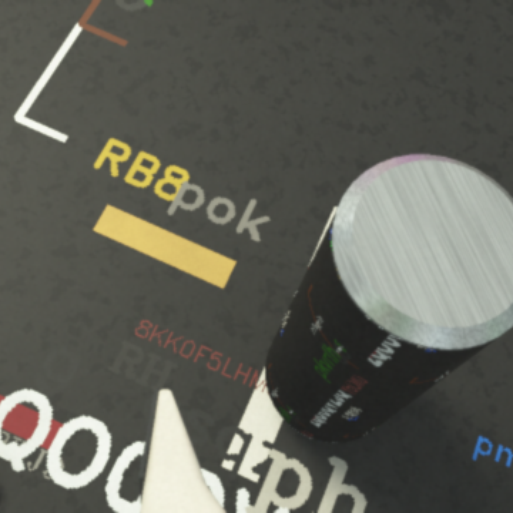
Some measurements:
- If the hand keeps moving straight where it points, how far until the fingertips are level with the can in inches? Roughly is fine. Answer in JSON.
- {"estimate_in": 1}
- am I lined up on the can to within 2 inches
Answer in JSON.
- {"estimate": false}
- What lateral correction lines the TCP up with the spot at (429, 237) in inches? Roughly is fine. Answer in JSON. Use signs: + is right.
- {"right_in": 3}
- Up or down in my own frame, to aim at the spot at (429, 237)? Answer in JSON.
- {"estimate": "up"}
